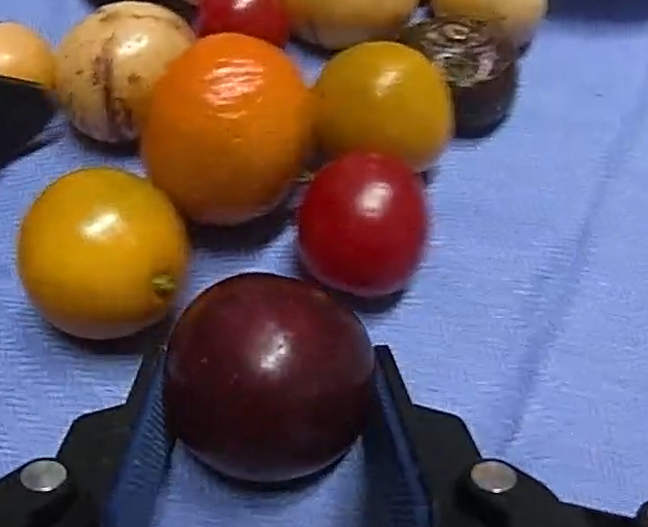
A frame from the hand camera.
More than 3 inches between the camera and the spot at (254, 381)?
yep
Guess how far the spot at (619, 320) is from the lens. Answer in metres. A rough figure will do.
roughly 0.14 metres
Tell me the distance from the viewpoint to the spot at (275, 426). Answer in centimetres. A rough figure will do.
roughly 10 centimetres
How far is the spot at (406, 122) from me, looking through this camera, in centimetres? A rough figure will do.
roughly 14 centimetres
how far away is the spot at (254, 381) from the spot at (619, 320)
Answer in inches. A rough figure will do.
roughly 4 inches
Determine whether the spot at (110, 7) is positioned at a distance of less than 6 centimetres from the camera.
nope
